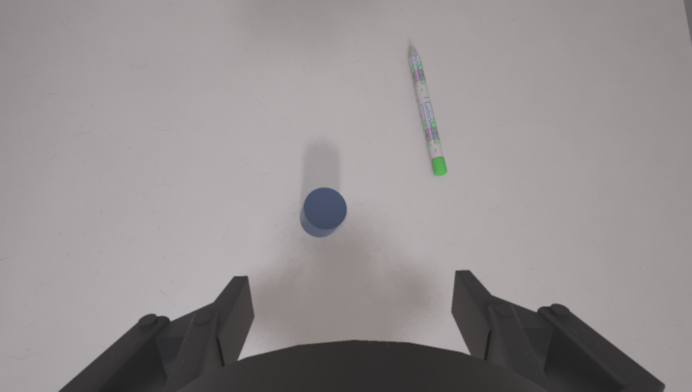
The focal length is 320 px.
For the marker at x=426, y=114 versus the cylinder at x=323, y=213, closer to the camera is the cylinder.
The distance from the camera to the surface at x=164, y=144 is 0.24 m.
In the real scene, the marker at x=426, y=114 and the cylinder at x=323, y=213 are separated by 0.15 m, point to point.
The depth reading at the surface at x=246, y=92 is 0.27 m.
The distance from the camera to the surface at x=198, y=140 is 0.25 m.
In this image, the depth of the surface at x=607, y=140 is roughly 0.36 m.
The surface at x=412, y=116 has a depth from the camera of 0.31 m.
